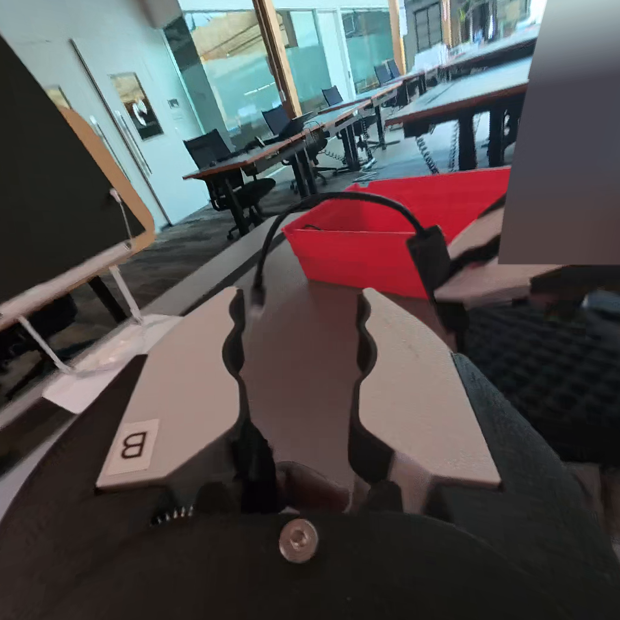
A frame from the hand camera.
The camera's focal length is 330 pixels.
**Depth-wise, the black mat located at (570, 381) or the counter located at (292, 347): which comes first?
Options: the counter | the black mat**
the black mat

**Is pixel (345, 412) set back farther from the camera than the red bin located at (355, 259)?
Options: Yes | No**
No

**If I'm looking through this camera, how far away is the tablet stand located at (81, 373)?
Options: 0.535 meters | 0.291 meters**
0.535 meters

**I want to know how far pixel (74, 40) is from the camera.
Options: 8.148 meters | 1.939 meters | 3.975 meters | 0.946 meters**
3.975 meters

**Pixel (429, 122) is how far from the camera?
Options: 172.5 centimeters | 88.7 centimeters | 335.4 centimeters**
172.5 centimeters

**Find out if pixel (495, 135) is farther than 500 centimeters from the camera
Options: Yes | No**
No

